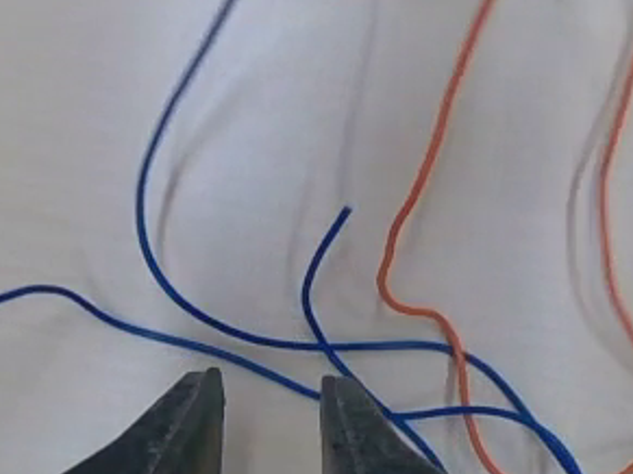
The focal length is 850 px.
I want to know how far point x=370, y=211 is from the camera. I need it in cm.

21.0

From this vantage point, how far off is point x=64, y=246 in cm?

20.5

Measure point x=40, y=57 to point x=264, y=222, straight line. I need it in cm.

6.8

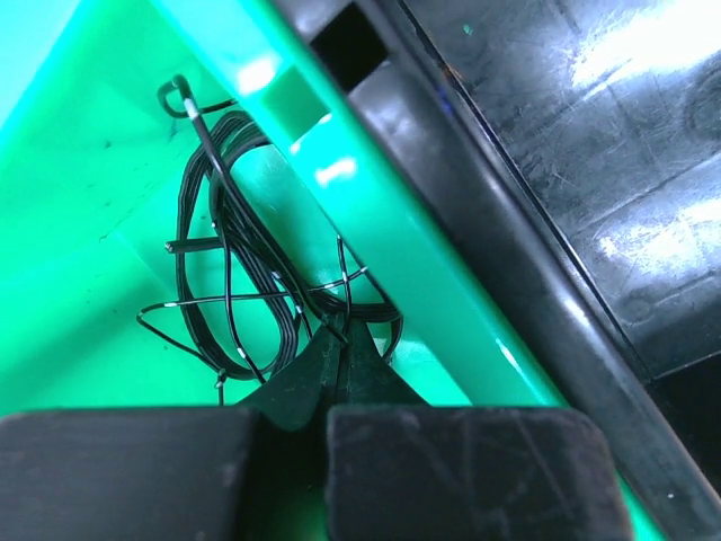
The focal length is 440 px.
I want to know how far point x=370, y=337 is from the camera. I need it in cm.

11.9

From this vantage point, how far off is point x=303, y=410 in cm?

7.1

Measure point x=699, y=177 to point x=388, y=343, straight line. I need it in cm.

10.0

